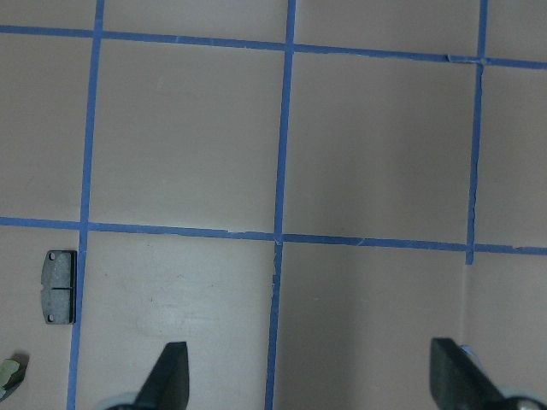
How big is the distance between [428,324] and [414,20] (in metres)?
0.385

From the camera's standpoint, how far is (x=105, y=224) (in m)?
0.490

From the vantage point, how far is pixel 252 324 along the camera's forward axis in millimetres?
491

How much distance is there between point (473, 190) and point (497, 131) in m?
0.082

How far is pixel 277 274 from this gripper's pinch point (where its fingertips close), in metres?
0.335

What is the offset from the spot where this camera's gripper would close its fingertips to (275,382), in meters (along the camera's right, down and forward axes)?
(-0.013, 0.160, 0.330)

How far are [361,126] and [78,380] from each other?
1.543ft

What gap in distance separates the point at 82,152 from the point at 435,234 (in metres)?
0.453

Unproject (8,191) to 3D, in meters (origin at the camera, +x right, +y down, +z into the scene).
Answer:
(-0.330, -0.018, 0.488)

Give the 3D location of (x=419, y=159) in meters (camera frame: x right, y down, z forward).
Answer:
(0.181, -0.060, 0.502)

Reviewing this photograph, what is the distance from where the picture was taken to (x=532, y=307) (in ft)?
1.644

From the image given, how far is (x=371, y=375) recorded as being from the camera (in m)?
0.493

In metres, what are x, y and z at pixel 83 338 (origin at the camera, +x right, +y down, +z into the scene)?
(-0.236, 0.162, 0.486)

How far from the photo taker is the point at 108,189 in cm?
49.1

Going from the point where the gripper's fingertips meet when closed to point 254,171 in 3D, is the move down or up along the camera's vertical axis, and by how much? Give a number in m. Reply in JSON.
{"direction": "up", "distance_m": 0.102}

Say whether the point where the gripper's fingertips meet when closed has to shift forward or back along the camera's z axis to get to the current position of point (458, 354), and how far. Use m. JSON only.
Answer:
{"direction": "back", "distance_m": 0.031}

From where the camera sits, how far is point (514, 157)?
1.657 ft

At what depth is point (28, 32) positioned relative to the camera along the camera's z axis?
0.492 meters

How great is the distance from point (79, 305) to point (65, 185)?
0.148 metres

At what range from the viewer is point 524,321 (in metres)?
0.500

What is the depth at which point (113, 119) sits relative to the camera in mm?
493

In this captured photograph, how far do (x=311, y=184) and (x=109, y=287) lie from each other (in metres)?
0.280
